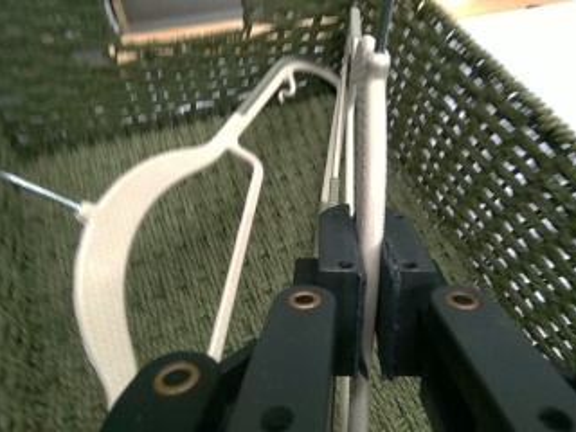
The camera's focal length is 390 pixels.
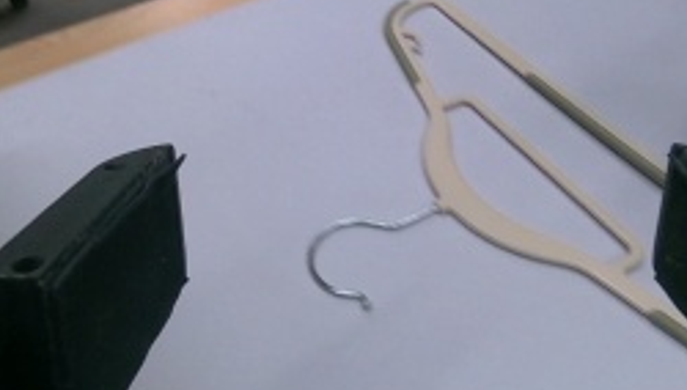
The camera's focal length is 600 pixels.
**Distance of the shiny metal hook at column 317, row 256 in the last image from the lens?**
11.8in

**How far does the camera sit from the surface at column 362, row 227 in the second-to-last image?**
3.6in

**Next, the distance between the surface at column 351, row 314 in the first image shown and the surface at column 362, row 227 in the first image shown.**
0.8in

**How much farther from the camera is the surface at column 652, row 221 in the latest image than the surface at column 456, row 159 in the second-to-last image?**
3.0in

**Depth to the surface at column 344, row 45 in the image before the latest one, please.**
12.4in

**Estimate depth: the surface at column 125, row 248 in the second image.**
3.1in

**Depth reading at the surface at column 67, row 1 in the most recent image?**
68.4in

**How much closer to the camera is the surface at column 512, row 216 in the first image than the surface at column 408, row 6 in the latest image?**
10.6in

